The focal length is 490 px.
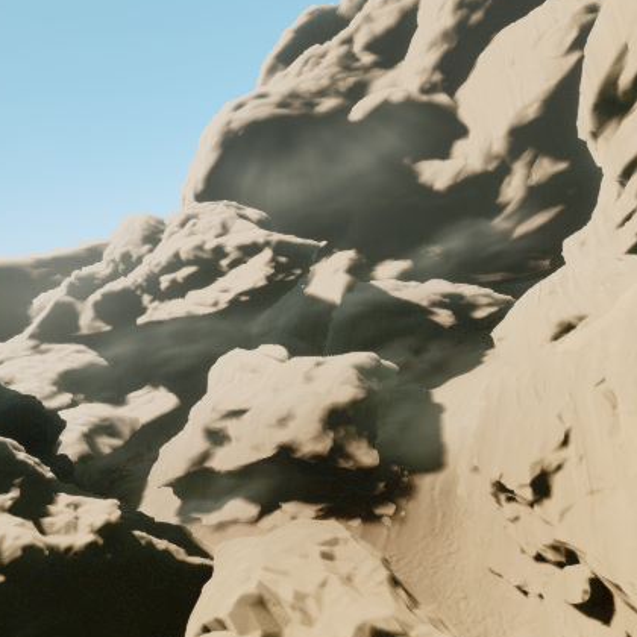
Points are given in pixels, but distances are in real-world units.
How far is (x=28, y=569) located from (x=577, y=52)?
266 ft

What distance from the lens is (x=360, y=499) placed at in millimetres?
26011

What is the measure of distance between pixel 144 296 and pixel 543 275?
57.6 meters

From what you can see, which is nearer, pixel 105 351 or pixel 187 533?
pixel 187 533

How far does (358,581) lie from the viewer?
15411 millimetres

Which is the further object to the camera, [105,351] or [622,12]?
[105,351]

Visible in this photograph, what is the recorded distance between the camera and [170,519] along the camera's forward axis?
98.4ft

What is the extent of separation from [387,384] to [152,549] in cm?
2393

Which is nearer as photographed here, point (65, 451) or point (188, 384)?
point (65, 451)

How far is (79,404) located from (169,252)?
19.6 metres

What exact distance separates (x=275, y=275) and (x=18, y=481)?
116ft

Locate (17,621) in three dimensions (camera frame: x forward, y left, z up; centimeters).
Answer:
(1289, 824, -832)

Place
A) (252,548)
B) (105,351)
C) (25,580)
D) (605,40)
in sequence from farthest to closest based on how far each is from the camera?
(105,351), (605,40), (252,548), (25,580)

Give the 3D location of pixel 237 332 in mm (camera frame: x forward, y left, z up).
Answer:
(57673, 9618, -1902)

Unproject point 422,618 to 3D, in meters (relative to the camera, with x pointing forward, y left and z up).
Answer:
(14.42, -3.20, -9.25)

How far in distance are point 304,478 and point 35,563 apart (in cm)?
1711

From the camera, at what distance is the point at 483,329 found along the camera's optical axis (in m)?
50.3

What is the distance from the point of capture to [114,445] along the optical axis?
4224 cm

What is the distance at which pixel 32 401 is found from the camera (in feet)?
97.7

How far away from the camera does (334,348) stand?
56873mm

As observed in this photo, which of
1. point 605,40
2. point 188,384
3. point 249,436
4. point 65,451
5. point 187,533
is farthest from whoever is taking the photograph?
point 188,384

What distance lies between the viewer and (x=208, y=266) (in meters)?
55.1

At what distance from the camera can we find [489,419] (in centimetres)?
2432
